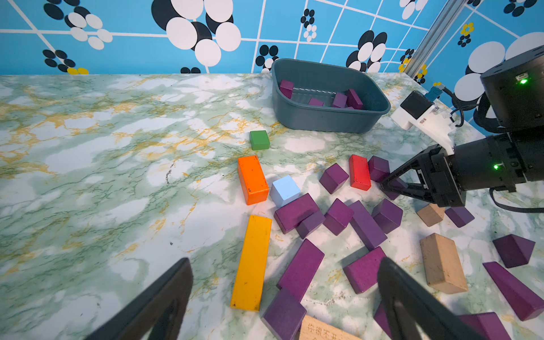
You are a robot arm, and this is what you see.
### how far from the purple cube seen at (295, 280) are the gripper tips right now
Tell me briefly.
5.5 inches.

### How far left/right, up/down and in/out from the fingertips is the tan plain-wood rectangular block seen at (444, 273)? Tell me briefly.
I'd say 7.9 inches right, 5.3 inches down and 3.4 inches forward.

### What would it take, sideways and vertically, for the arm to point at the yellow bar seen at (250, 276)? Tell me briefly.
Shift it 1.3 inches left and 4.2 inches down.

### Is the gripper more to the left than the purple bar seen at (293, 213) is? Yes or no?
Yes

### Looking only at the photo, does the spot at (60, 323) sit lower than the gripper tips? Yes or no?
Yes.

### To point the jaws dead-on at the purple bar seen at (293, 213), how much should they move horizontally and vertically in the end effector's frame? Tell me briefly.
Shift 0.7 inches right and 3.5 inches down.

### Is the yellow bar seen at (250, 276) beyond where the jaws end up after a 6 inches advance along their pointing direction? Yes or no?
No

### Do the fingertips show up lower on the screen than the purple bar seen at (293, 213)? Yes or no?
Yes.

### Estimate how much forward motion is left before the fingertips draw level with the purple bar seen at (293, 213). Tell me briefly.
Approximately 5.4 inches.

